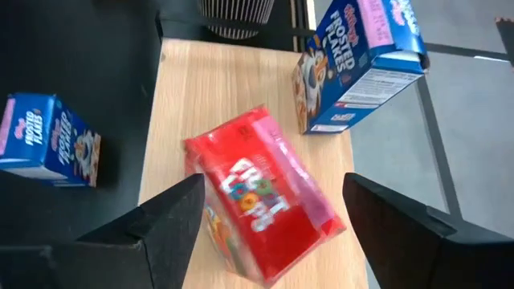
lateral offset of the glossy red cardboard cereal box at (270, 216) from the gripper fingers?
left by 0.5 cm
How far is the glossy red cardboard cereal box from me, looking through this camera?
around 11.3 cm
Per the end effector's camera, does it need to go up or down to point at the glossy red cardboard cereal box?
down
